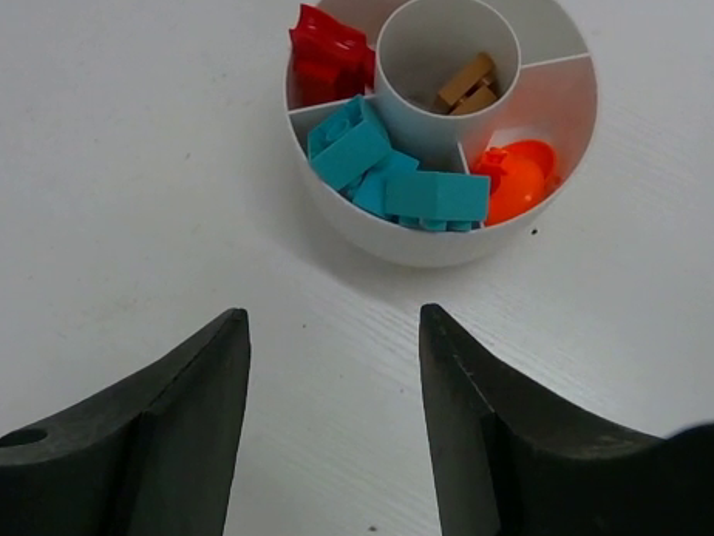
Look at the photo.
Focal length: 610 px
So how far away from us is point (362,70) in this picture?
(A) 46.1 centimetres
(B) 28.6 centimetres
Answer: (B)
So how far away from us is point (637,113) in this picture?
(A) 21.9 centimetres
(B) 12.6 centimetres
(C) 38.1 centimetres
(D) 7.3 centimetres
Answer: (C)
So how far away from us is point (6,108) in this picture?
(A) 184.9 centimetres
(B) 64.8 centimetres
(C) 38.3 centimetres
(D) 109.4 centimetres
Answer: (C)
